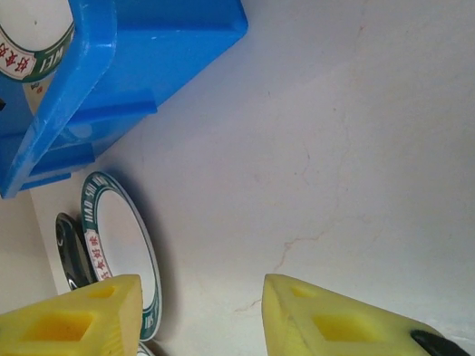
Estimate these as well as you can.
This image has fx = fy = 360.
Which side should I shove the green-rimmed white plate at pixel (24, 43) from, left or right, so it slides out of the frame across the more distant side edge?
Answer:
Left.
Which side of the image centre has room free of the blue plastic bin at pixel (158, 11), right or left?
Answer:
Right.
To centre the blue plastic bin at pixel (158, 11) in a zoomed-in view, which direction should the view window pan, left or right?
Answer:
Left.
